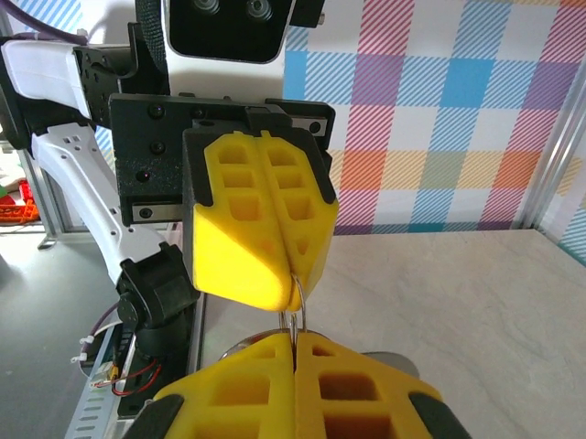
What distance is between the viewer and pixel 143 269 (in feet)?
1.294

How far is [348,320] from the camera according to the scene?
53.8cm

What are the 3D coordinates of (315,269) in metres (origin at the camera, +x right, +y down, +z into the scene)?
(0.008, 0.015, 0.110)

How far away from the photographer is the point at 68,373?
17.29 inches

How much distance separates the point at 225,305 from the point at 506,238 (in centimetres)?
60.6

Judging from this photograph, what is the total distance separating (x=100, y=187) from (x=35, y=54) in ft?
0.459

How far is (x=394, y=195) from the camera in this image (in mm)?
776

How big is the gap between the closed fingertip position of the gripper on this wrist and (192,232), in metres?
0.049

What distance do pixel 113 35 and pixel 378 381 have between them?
65.5 centimetres

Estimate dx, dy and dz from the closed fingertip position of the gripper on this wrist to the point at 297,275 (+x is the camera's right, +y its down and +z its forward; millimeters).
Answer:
(1, -19, 11)

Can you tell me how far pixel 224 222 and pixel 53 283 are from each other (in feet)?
1.961

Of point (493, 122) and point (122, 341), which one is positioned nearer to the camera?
point (122, 341)

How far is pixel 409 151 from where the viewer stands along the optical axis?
72.5 centimetres

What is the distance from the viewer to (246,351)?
8.1 centimetres

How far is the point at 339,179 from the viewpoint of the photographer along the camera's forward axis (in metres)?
0.739

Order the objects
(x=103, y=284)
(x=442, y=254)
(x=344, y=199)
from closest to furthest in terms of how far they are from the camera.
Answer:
(x=103, y=284) < (x=442, y=254) < (x=344, y=199)

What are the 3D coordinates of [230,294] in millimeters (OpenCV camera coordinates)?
(-19, 24, 115)

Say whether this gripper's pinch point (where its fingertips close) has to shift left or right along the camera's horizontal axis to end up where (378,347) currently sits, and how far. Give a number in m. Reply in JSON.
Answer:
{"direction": "right", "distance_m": 0.123}

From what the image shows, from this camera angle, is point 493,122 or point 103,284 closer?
point 103,284

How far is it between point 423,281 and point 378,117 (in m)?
0.313

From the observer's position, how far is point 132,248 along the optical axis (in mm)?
401

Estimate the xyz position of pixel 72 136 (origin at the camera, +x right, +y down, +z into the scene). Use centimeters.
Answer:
(-24.9, -9.7, 41.2)

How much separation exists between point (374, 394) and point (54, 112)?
1.520ft

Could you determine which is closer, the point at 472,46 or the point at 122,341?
the point at 122,341

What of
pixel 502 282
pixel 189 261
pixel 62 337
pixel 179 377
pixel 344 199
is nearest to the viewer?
pixel 189 261

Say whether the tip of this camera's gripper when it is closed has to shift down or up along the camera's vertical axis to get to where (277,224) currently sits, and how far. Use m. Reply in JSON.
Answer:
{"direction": "up", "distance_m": 0.034}

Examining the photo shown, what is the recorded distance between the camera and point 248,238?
10.6 centimetres
